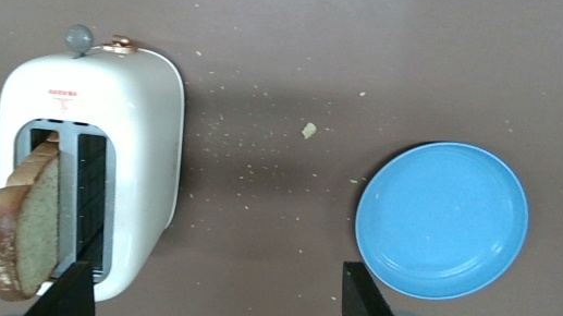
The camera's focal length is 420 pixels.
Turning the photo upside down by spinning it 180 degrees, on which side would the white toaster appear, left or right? Right
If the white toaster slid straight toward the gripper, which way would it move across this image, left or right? Right
